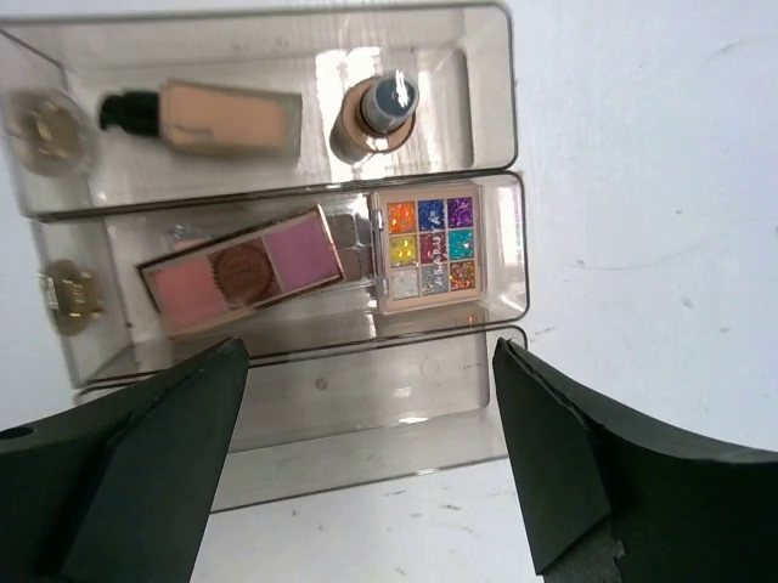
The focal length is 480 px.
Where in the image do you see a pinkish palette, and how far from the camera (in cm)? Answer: column 243, row 270, 26.3 cm
